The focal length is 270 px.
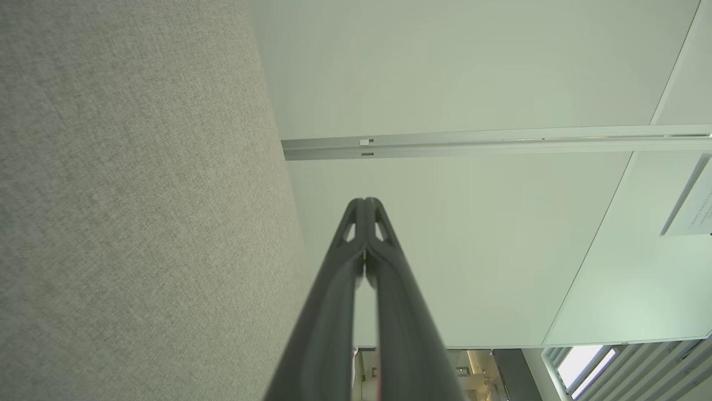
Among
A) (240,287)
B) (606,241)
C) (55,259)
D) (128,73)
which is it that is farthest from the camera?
(606,241)

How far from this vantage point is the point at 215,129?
230 millimetres

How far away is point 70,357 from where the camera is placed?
0.380 feet

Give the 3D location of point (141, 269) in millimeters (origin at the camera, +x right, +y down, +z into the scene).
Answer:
(-125, 42, 154)

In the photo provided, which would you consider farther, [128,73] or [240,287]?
[240,287]

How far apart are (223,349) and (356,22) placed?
0.642 meters

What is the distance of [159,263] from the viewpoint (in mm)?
167

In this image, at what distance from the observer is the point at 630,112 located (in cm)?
65.2

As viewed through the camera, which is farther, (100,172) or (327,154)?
(327,154)

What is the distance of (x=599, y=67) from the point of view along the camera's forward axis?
60.9cm

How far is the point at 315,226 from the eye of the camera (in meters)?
0.884

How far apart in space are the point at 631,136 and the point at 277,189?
89.5cm

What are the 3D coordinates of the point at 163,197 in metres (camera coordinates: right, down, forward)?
(-0.124, 0.001, 0.172)

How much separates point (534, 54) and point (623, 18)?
0.665 ft

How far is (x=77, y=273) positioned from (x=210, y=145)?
0.129m

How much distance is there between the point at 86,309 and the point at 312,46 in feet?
2.108

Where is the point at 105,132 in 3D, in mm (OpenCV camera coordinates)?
(-129, -33, 133)

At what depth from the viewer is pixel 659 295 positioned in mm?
962

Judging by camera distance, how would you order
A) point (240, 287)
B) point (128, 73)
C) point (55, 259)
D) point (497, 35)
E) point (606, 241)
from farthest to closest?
point (606, 241), point (497, 35), point (240, 287), point (128, 73), point (55, 259)

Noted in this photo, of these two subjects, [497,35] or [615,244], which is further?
[615,244]

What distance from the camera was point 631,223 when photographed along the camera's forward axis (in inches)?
32.43

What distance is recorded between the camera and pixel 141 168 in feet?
0.507

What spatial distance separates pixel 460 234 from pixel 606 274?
0.575 metres
